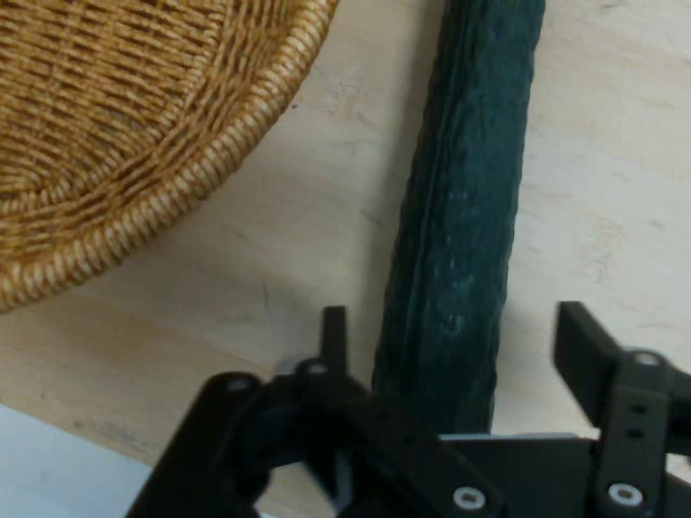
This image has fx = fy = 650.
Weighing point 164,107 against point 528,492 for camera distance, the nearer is point 528,492.
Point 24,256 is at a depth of 22 cm.
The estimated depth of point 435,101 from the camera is 21 cm.
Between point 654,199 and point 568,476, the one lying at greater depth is point 654,199.
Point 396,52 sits 25 cm from the camera.
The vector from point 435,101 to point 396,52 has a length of 5 cm.
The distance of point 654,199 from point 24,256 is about 23 cm.
